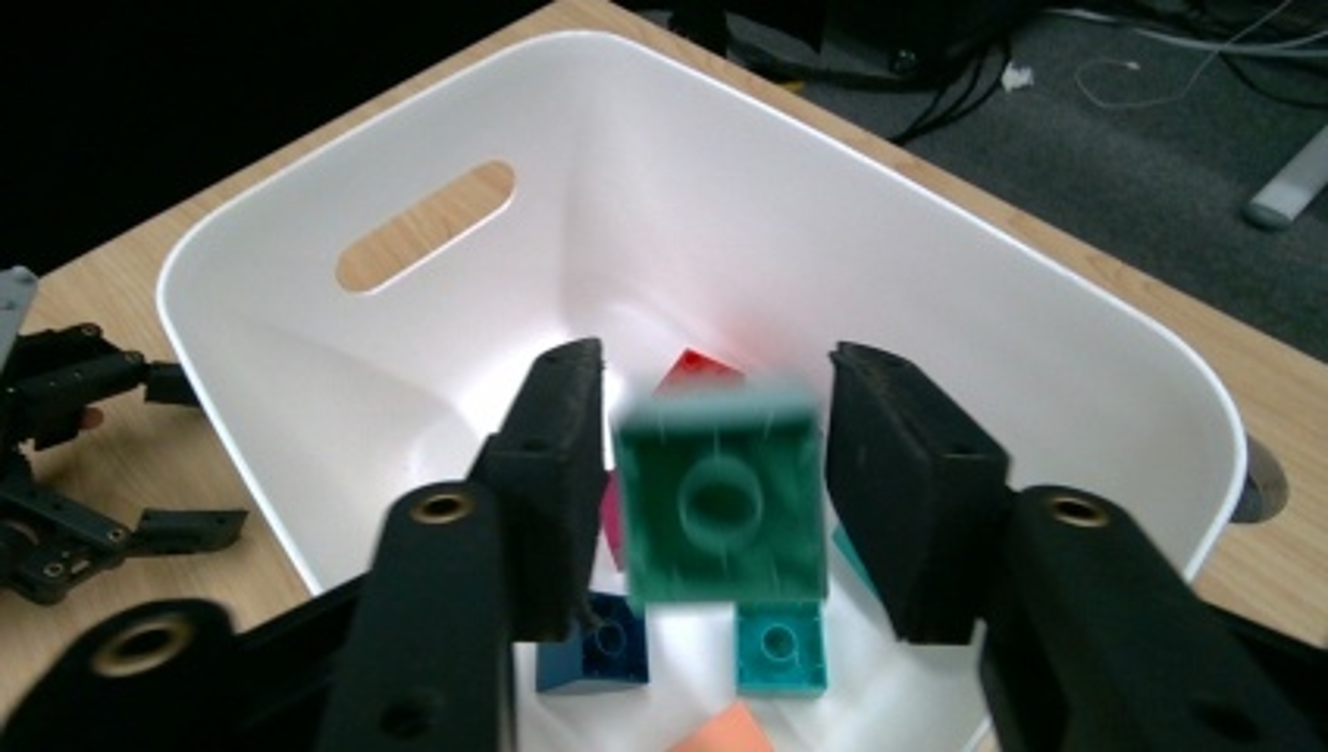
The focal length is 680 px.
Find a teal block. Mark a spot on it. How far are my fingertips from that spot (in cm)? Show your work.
Where the fingertips would meet: at (715, 428), depth ≈ 11.2 cm
Teal block: at (781, 634), depth ≈ 25.2 cm
Ahead = object depth − fingertip depth = 25.2 − 11.2 = 14.0 cm
Right of the fingertips ≈ 3.6 cm
Down from the fingertips ≈ 8.7 cm
Total distance = √(ahead² + right² + down²) = √(14.0² + 3.6² + 8.7²) = 16.9 cm
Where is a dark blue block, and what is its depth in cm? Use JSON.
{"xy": [593, 665], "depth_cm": 24.7}
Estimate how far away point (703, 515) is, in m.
0.099
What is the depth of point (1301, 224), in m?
1.211
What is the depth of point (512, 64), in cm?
25.7
